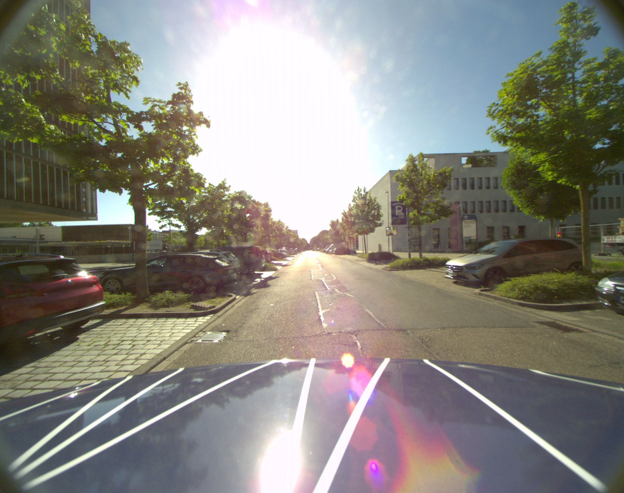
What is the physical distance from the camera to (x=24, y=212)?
1746cm

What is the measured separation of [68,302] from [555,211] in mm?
17466

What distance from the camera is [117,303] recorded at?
604 centimetres

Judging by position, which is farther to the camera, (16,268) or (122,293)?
(122,293)

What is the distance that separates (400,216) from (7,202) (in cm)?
2805

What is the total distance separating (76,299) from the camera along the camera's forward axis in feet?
13.2

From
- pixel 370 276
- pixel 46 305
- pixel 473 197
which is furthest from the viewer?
pixel 473 197

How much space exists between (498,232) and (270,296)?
4995 centimetres

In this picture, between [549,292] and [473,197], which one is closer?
[549,292]

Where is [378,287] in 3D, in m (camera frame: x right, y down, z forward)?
(2.51, 1.47, 8.47)

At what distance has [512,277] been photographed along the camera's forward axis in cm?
734

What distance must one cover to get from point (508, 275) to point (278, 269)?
43.8ft

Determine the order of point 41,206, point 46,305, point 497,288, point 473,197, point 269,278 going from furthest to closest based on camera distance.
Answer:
point 473,197 > point 41,206 > point 269,278 > point 497,288 > point 46,305

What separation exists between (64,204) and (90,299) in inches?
966

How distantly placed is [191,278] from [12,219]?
26572 millimetres

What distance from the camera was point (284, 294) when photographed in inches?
320

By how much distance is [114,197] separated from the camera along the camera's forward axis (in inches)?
245

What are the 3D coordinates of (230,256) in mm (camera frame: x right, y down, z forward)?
(-4266, 377, 11219)

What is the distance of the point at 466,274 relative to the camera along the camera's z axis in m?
7.63

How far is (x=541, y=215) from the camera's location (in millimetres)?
10820

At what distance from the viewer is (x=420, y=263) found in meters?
13.6

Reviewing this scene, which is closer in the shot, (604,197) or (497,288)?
(497,288)

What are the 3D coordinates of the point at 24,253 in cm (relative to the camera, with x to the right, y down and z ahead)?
(-5444, 77, 4139)
